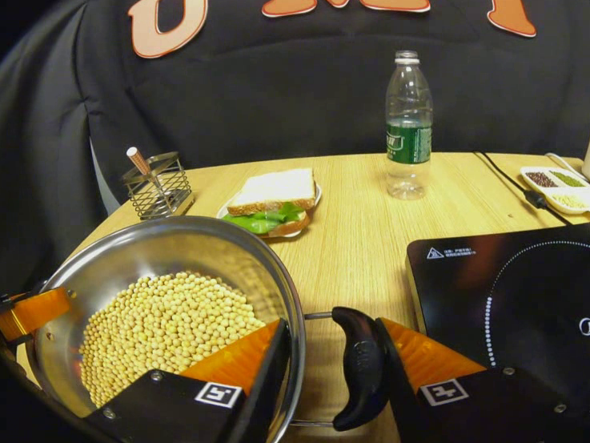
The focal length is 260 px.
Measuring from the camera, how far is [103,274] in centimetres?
23.0

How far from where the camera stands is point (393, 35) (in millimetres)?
403

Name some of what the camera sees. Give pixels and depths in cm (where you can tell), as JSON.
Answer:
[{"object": "pot", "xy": [166, 246], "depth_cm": 25.0}, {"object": "small divided dish", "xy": [563, 190]}, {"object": "cable", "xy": [503, 178]}, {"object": "black induction cooktop", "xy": [535, 302], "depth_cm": 12.0}, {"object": "water bottle", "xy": [408, 130]}, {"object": "plate", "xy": [296, 231], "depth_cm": 32.7}]

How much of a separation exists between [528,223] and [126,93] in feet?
3.242

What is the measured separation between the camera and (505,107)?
1.402ft

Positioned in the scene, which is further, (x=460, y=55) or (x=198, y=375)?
(x=460, y=55)

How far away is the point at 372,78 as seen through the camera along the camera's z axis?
1.597ft

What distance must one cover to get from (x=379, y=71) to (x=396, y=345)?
1.936 feet

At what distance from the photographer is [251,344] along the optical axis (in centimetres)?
11.4

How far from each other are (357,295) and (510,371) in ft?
0.586

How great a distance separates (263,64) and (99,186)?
701 mm

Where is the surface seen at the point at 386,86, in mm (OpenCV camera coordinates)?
(194, -346, 492)

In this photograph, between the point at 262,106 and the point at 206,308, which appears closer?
the point at 206,308

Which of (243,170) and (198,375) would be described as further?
(243,170)

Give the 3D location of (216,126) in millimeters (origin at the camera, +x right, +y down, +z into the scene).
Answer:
(-212, -284, 640)

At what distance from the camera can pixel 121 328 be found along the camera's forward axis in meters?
0.191

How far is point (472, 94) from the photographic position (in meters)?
0.438

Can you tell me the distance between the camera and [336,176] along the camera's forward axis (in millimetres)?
481
